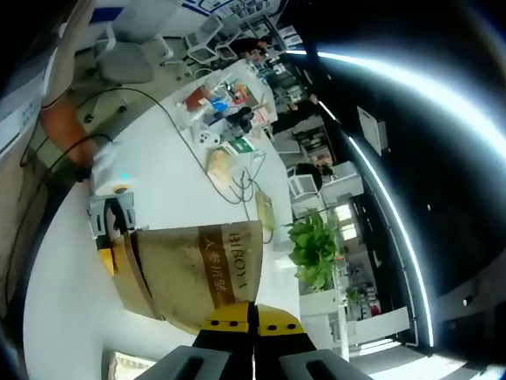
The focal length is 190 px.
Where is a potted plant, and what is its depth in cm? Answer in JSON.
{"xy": [313, 254], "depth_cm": 77.2}
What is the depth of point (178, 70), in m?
1.867
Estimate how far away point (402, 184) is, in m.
2.847
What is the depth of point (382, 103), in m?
2.407
